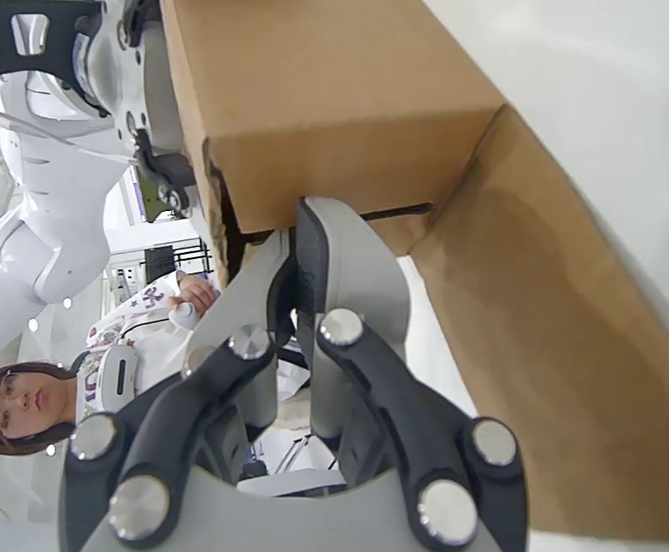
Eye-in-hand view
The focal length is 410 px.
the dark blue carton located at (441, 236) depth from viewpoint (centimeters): not visible
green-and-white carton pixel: not in view
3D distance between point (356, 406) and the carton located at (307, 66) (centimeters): 8.5
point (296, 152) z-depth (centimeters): 10.0
